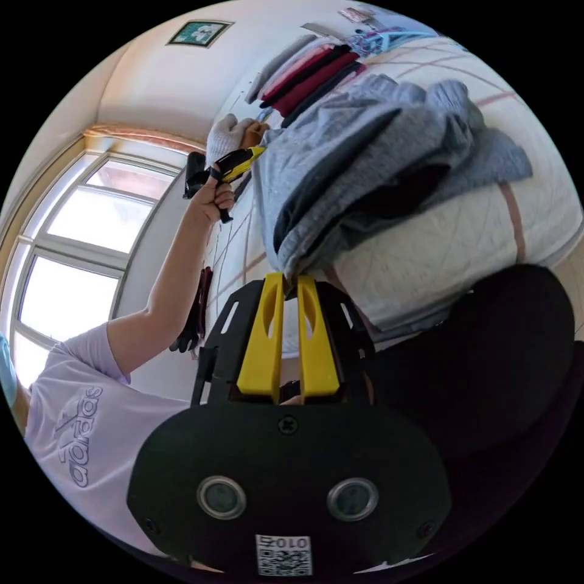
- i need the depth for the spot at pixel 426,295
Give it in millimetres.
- About 96mm from the camera.
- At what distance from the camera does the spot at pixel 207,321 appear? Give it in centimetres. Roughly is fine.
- 51cm.
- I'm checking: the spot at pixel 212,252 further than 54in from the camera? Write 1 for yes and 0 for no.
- 0
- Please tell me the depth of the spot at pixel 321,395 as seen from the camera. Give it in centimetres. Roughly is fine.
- About 6cm from the camera.
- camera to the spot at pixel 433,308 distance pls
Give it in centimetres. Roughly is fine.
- Close to 10cm.
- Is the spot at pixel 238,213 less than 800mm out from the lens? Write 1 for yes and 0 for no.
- 1
